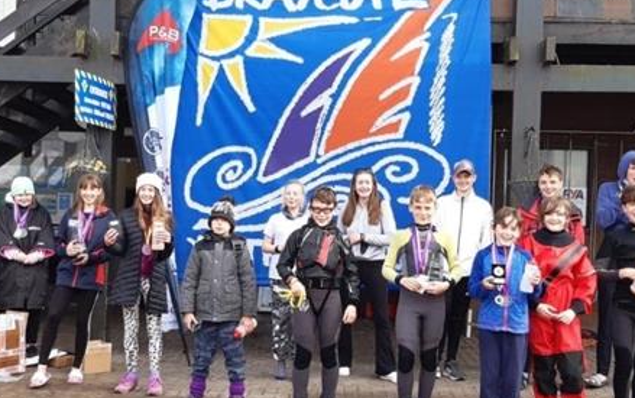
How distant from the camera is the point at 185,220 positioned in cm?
809

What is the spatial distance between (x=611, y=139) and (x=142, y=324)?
6.65 m

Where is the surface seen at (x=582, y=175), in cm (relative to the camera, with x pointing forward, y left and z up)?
(1156, -356, 31)

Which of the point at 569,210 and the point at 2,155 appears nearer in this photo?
the point at 569,210

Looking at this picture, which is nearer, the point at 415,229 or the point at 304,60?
the point at 415,229

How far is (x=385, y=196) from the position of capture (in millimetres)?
7946

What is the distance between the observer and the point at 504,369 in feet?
18.5

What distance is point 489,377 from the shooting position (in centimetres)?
567

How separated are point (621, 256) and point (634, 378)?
0.84 m

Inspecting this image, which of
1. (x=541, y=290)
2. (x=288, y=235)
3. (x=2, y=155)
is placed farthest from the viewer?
(x=2, y=155)

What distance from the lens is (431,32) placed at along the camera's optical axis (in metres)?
8.26

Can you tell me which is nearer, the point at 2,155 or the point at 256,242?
the point at 256,242

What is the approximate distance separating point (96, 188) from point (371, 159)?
265 cm

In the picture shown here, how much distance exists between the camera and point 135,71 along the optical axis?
8191mm

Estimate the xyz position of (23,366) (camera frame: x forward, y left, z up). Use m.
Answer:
(7.47, 2.63, -1.50)

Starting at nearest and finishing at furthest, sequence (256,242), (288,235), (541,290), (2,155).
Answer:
1. (541,290)
2. (288,235)
3. (256,242)
4. (2,155)

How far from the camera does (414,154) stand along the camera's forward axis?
8.10 metres

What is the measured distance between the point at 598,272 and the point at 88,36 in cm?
525

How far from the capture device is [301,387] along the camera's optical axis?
19.6 ft

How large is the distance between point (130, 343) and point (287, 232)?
5.16 feet

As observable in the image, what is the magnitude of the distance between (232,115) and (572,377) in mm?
4099

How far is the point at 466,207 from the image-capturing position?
7.09m

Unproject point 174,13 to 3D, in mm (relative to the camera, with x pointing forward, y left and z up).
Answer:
(8233, 1407, 1817)
